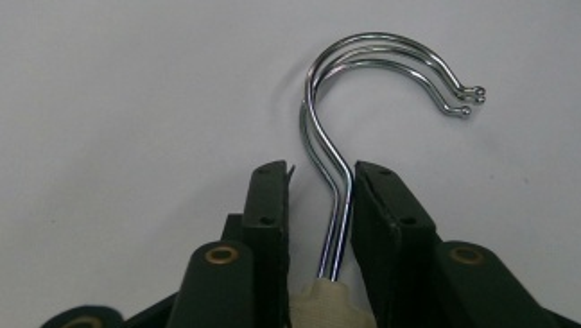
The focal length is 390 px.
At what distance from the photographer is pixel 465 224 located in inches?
4.41

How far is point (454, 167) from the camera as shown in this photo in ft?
0.39

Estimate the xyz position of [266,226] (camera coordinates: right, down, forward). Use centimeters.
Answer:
(-0.5, 1.2, 7.2)

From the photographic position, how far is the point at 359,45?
136mm

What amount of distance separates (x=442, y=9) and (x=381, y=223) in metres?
0.10

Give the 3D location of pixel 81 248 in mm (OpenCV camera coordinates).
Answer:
(-61, 25, 112)

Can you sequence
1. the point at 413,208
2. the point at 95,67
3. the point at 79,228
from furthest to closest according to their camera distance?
the point at 95,67 → the point at 79,228 → the point at 413,208

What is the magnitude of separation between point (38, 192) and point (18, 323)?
0.126ft

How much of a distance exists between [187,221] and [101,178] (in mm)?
32

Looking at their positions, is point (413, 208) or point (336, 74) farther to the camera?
point (336, 74)

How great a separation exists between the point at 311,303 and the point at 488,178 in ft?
0.23

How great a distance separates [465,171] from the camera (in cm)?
11.8

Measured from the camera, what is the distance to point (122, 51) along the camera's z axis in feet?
0.45

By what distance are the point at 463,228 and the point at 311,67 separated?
7.0cm

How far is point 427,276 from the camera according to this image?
72 mm

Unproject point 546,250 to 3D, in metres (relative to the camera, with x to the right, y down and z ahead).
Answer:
(0.071, 0.024, 0.109)

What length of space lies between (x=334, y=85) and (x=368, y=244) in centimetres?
6.3

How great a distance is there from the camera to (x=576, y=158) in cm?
11.8

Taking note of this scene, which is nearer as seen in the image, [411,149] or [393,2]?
[411,149]

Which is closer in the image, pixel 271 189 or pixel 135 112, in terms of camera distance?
pixel 271 189

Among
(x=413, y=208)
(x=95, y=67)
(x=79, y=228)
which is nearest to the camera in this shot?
(x=413, y=208)

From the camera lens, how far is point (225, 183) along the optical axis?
118 mm

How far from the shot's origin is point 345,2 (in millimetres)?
143
